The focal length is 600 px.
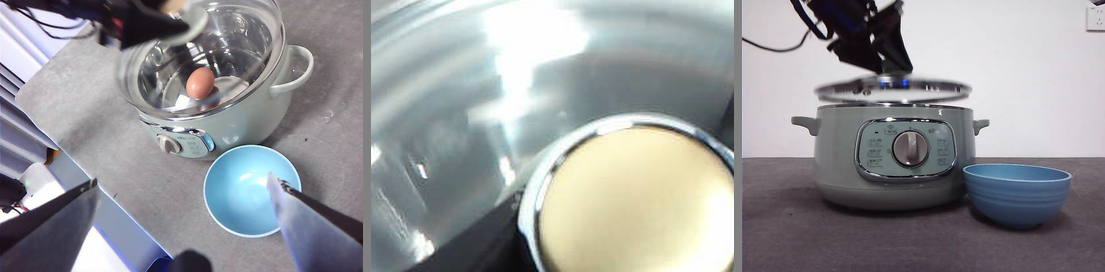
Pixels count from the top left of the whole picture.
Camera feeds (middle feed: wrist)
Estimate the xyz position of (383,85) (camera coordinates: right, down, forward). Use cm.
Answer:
(-5.3, -1.7, 19.9)

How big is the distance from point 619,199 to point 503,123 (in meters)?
0.107

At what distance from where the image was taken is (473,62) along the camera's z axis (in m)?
0.204

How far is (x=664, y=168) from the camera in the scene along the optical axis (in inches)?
4.14

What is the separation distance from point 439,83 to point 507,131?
0.027m

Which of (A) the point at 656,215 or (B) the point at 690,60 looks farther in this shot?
(B) the point at 690,60

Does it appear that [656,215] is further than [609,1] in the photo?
No

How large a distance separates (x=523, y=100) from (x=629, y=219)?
0.111 metres

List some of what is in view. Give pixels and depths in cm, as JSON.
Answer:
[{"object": "lid", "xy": [446, 123], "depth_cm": 20.3}]

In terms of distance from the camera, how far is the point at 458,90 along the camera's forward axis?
0.668ft

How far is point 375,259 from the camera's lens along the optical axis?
195 millimetres

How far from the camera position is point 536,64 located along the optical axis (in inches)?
8.13

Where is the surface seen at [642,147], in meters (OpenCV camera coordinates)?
(0.016, 0.002, 0.108)

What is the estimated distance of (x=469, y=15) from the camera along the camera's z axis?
0.205 meters

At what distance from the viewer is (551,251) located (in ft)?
0.329

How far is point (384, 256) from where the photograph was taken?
0.644 feet

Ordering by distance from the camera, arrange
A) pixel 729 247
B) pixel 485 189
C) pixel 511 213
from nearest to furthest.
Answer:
pixel 729 247, pixel 511 213, pixel 485 189
